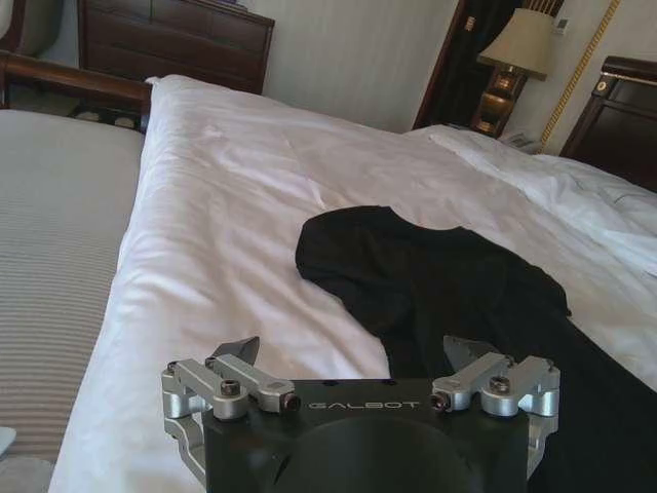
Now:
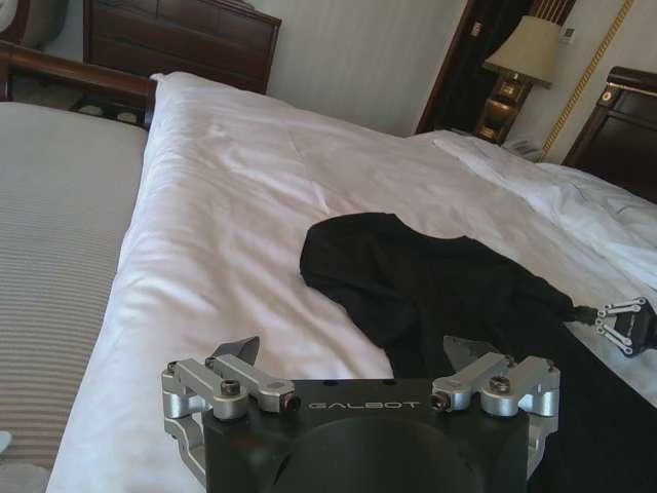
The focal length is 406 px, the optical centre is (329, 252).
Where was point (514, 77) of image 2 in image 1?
[509, 70]
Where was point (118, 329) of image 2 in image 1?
[118, 324]
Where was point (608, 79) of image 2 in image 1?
[602, 69]
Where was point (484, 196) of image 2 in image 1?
[480, 189]
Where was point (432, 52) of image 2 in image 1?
[427, 48]
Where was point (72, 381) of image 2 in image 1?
[74, 377]
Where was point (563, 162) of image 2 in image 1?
[560, 154]
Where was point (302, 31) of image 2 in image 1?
[296, 31]
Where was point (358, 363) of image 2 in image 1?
[354, 351]
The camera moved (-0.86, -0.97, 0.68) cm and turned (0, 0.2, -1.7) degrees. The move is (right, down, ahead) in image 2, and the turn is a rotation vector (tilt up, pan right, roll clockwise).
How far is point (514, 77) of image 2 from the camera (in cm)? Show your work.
Match in image 1: (509, 70)
Lens distortion: small
Corrected for the turn = (509, 70) rotated by (0, -0.2, 1.7) degrees = (513, 76)
Shift in x = 513 - 514 = -1 px, too small to triangulate
Depth by eye ≈ 243.9 cm
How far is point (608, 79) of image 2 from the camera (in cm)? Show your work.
Match in image 1: (602, 69)
Lens distortion: small
Corrected for the turn = (602, 69) rotated by (0, -0.2, 1.7) degrees = (605, 78)
Shift in x = 605 - 608 = -3 px, too small to triangulate
Depth by eye ≈ 208.0 cm
